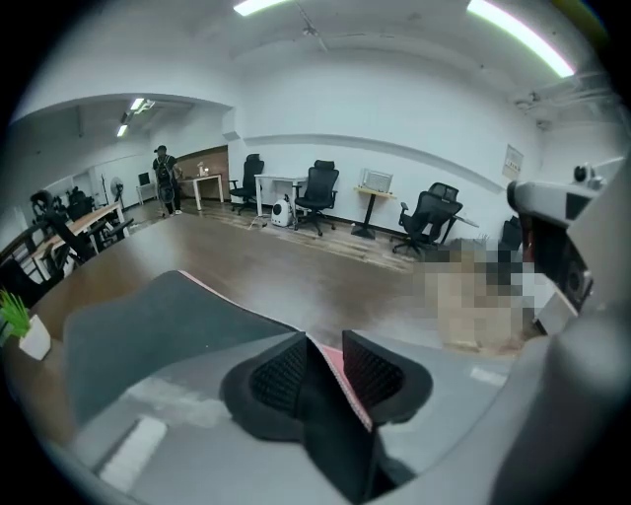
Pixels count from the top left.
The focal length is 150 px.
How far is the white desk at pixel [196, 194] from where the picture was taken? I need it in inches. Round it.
99 in
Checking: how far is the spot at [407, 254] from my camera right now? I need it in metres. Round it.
1.94 m
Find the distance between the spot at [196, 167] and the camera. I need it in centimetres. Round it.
283 cm
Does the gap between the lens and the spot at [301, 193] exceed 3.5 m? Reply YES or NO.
NO
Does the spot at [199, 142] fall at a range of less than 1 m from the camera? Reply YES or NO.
NO
